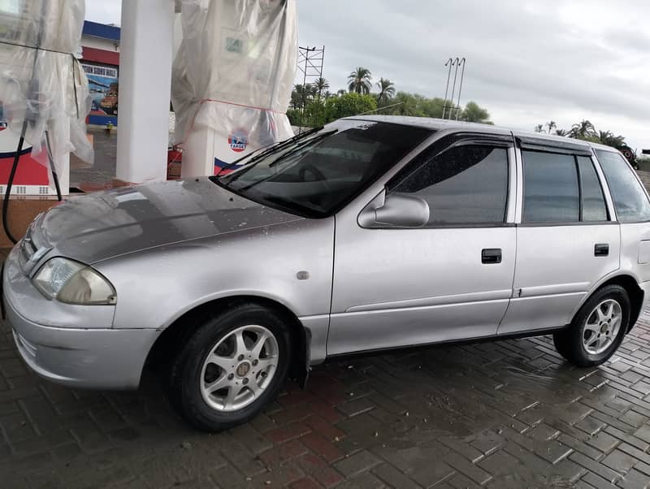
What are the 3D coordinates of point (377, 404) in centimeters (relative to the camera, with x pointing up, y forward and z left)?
(-101, 359, -33)

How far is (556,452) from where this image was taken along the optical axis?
3.33 metres

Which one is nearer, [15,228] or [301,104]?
[15,228]

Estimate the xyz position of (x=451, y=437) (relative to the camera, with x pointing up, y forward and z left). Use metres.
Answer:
(-1.13, 3.33, -0.74)

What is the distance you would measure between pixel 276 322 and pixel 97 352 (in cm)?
88

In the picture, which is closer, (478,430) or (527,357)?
(478,430)

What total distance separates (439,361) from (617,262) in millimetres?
1588

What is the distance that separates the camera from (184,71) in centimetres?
740

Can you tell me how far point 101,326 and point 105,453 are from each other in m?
0.65

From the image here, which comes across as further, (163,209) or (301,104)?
(301,104)

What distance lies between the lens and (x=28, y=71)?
521 cm

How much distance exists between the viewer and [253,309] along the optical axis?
289 centimetres

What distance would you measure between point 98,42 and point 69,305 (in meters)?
30.5

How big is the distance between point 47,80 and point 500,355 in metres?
4.76

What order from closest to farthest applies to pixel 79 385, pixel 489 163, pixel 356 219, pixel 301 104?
pixel 79 385
pixel 356 219
pixel 489 163
pixel 301 104

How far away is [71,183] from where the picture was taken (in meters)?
9.77

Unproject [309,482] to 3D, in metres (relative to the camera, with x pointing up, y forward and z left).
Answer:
(-1.15, 2.75, 0.07)

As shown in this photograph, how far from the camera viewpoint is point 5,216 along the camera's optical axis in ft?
17.1

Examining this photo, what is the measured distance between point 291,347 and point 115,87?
101 ft

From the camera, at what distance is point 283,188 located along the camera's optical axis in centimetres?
361

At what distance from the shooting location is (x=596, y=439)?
3.57m

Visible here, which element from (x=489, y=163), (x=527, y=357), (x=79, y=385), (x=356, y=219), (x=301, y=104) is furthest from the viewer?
(x=301, y=104)

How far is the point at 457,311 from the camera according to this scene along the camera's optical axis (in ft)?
11.9
